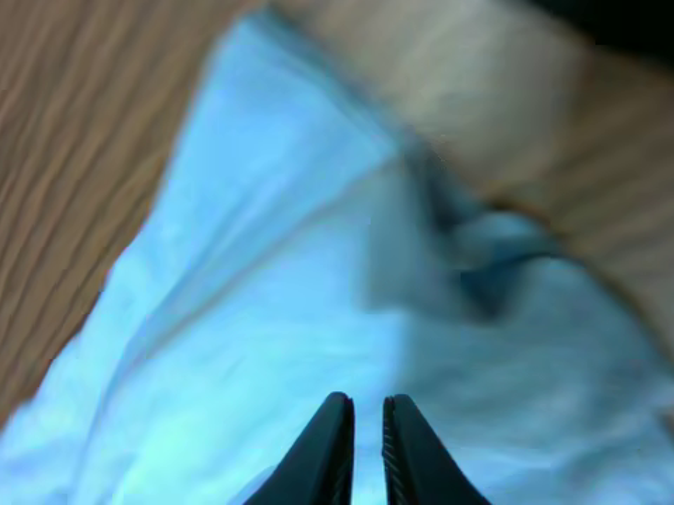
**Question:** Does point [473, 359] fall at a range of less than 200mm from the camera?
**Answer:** Yep.

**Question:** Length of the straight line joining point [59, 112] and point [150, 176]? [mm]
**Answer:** Around 40mm.

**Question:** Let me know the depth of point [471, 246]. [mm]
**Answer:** Around 121mm.

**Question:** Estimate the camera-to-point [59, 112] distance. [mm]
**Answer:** Around 161mm.

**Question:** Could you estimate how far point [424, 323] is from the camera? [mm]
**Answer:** Around 135mm.

